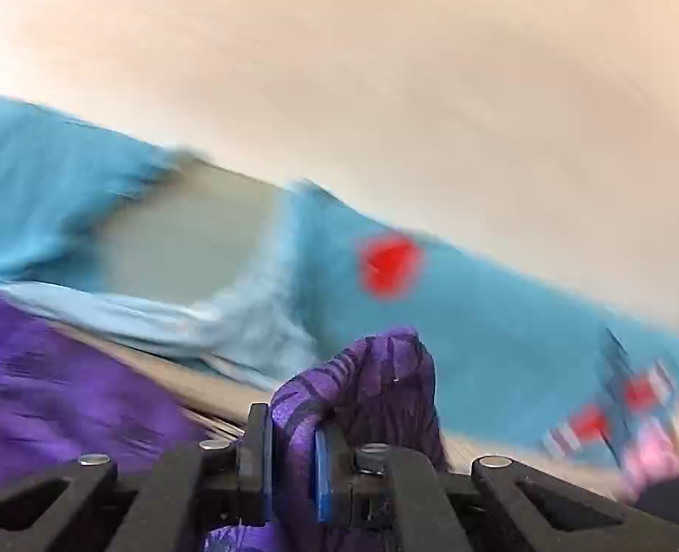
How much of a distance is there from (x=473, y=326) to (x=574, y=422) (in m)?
0.12

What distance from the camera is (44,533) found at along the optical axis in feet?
0.19

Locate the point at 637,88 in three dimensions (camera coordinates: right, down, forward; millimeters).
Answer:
(314, -193, 497)

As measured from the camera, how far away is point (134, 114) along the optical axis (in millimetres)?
494

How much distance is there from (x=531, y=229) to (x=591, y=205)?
0.239 feet

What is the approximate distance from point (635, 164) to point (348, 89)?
310mm

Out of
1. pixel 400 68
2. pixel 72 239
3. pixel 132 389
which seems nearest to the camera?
pixel 132 389

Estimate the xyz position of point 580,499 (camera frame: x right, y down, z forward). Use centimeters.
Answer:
(3.8, 3.4, 7.5)

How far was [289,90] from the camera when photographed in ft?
1.61

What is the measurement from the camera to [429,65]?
485 millimetres

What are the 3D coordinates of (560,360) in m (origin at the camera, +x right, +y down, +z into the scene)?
(0.196, 0.073, 0.462)

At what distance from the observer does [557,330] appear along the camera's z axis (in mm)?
462

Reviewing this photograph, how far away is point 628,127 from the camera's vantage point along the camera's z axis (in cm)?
50.9

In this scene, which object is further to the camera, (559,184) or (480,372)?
(559,184)

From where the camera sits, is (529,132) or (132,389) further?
(529,132)

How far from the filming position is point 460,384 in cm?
40.1

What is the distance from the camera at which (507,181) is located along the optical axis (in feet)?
1.72

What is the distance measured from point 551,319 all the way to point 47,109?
18.16 inches

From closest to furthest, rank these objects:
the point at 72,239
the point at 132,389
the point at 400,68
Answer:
the point at 132,389 → the point at 72,239 → the point at 400,68

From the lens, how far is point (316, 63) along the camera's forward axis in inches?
18.96

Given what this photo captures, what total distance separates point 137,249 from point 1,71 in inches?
11.31

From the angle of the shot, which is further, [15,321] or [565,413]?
[565,413]

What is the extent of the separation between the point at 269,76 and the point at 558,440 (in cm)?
39.2
